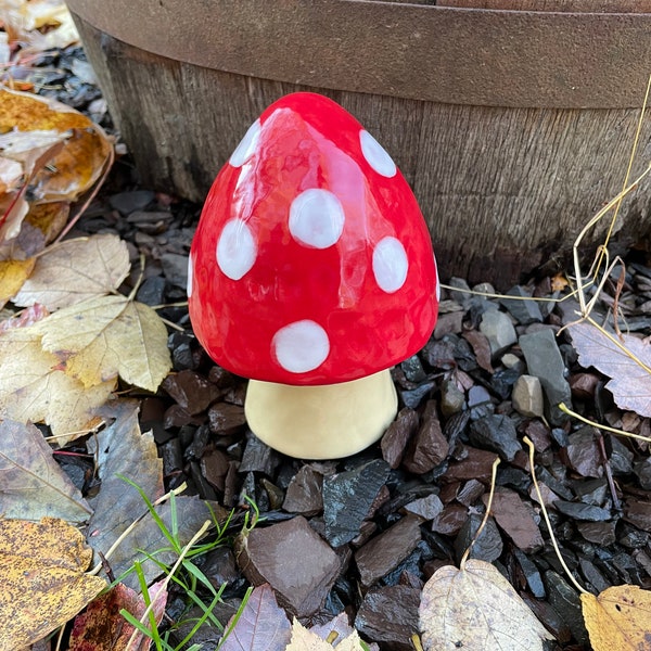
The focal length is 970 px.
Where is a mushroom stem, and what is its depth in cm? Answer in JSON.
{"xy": [321, 416], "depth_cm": 50.7}
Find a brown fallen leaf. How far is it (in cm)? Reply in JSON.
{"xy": [107, 342], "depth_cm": 54.6}
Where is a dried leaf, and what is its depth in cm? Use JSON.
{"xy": [125, 463], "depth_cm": 50.1}
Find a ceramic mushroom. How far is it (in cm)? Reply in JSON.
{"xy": [311, 278], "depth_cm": 42.4}
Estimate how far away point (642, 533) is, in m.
0.488
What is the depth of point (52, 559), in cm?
44.5
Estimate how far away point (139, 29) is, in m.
0.582
